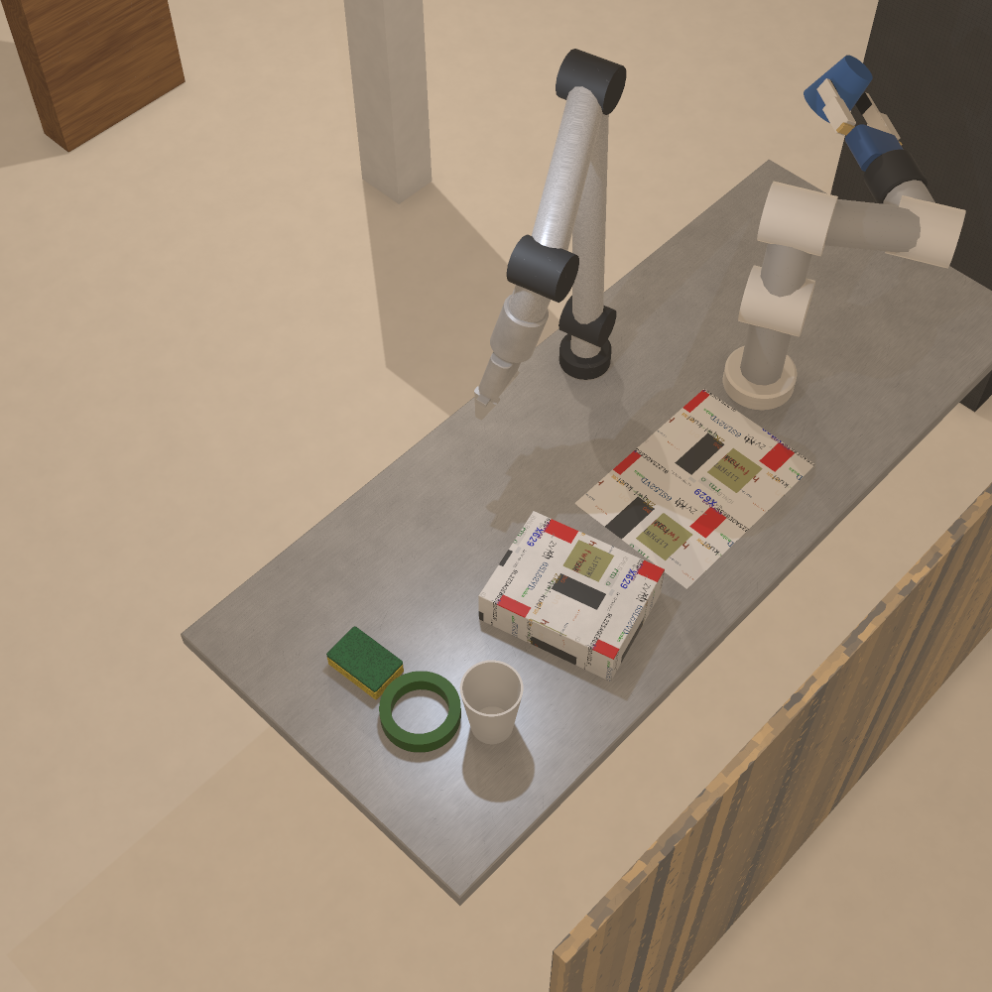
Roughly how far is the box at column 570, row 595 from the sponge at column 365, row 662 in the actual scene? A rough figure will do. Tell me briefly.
Best guess: 0.3 meters.

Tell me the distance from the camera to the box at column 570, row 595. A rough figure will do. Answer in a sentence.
It's 1.9 meters away.

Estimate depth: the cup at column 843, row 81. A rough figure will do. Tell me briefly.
Estimated at 2.2 meters.

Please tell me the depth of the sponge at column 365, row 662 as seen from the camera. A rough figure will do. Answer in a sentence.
It's roughly 1.9 meters from the lens.

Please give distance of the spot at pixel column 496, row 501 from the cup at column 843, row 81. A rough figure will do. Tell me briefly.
Somewhere around 0.8 meters.

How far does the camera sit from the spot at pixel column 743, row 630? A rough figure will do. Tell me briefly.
Maybe 2.8 meters.

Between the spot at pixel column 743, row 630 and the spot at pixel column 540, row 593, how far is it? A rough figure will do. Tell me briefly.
Just about 1.0 meters.

